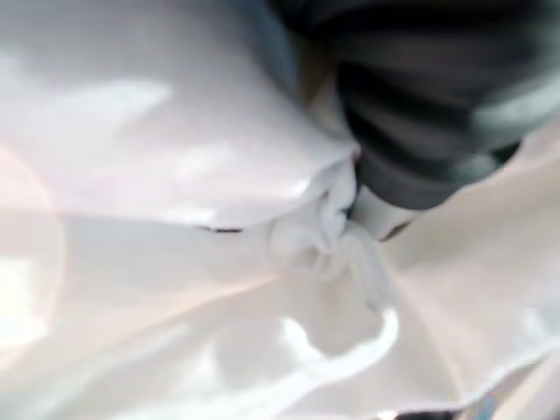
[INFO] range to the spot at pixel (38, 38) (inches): 3
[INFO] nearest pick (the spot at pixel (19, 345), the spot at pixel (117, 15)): spot at pixel (117, 15)
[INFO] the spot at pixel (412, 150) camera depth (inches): 3
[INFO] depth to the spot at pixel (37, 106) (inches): 3
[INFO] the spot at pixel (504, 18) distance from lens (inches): 2
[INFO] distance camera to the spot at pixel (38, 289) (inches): 4
